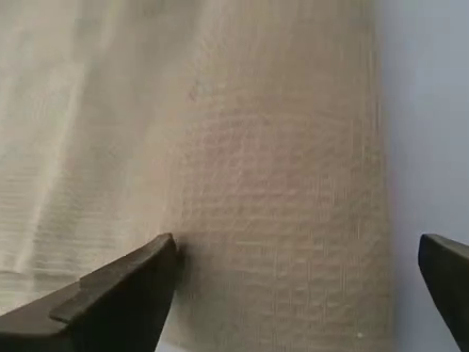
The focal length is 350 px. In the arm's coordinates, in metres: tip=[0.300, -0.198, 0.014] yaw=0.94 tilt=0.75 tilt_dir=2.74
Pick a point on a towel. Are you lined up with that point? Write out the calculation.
Towel: pixel (284, 213)
Where the gripper would land if it went straight down: (297, 256)
Offset right in the picture ≈ -0.002 m
Offset up in the picture ≈ 0.012 m
Picture right, in the arm's axes = (cos(yaw), sin(yaw)) = (cos(0.94), sin(0.94)) = (0.590, 0.808)
Picture up, in the arm's axes = (-sin(yaw), cos(yaw)) = (-0.808, 0.590)
Move = offset right · picture right + offset up · picture up = -0.002 · (0.590, 0.808) + 0.012 · (-0.808, 0.590) = (-0.011, 0.005) m
Goal = tip + move = (0.300, -0.198) + (-0.011, 0.005) = (0.289, -0.193) m
Distance to move = √((-0.011)² + 0.005²) = 0.012 m
Lined up (within 0.02 m)? 0.012 < 0.02, so yes
